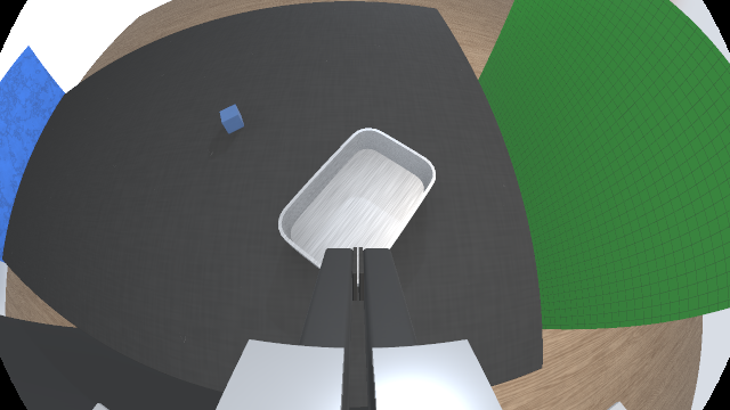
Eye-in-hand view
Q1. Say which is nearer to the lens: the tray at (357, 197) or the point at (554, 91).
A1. tray at (357, 197)

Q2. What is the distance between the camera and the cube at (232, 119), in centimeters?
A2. 33

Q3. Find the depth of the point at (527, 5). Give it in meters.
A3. 0.45

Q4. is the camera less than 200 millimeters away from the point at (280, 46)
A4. No

